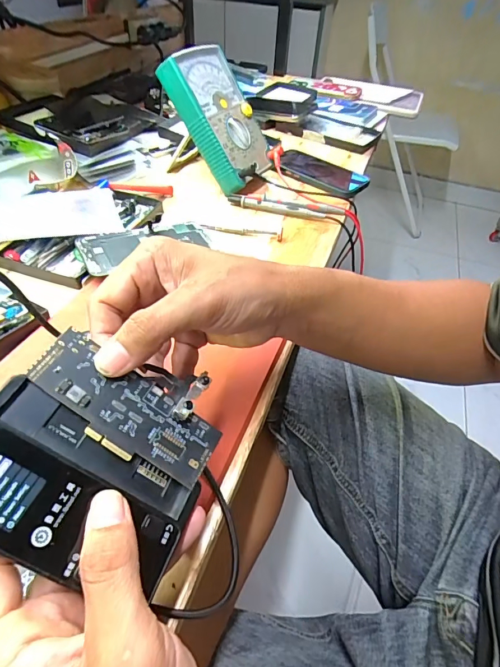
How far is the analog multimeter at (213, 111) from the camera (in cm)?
51.4
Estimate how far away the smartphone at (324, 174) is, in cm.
58.6
